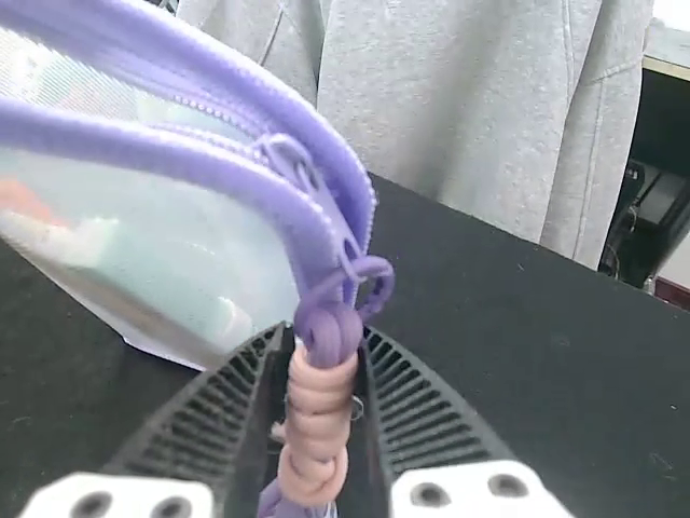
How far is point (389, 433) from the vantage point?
0.09 metres

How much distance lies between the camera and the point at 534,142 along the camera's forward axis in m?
0.49

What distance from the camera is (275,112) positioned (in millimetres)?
96

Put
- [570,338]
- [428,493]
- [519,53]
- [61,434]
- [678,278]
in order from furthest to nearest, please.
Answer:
[678,278] → [519,53] → [570,338] → [61,434] → [428,493]

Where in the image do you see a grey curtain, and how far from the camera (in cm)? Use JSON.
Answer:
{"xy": [464, 97], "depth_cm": 49.1}

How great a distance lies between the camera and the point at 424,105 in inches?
19.72

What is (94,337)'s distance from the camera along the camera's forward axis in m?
0.26

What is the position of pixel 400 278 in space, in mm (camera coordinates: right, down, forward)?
(42, 17, 331)

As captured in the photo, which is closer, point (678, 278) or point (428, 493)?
point (428, 493)

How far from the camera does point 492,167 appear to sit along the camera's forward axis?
511mm

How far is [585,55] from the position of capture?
0.46 m

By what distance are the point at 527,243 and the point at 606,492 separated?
0.19 m

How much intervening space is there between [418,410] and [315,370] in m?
0.03

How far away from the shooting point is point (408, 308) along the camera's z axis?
0.31 m

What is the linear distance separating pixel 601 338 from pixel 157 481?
31.5 cm

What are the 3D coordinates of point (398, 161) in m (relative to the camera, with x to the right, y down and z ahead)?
(0.065, -0.102, 0.538)

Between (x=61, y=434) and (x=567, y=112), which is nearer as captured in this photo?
(x=61, y=434)

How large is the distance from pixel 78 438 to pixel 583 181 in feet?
1.67
